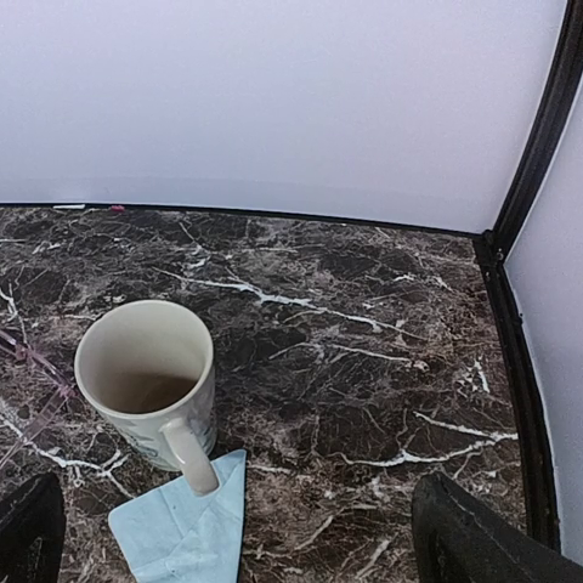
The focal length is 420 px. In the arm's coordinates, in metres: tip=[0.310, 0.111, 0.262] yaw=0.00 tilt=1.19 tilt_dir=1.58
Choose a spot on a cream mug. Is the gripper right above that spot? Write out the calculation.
Cream mug: at (143, 358)
Going straight down, the gripper lands at: (248, 573)
Offset right in the picture ≈ -0.078 m
Offset up in the picture ≈ 0.150 m
Picture right, in the arm's axes = (cos(yaw), sin(yaw)) = (cos(0.00), sin(0.00)) = (1.000, 0.000)
Picture up, in the arm's axes = (-sin(yaw), cos(yaw)) = (0.000, 1.000)
Move = offset right × picture right + offset up × picture up = -0.078 × (1.000, 0.000) + 0.150 × (0.000, 1.000) = (-0.078, 0.150) m
New position = tip + move = (0.310, 0.111) + (-0.078, 0.150) = (0.232, 0.261) m
Length of the move = √((-0.078)² + 0.150²) = 0.169 m
Lined up (within 0.02 m)? 0.169 ≥ 0.02, so no
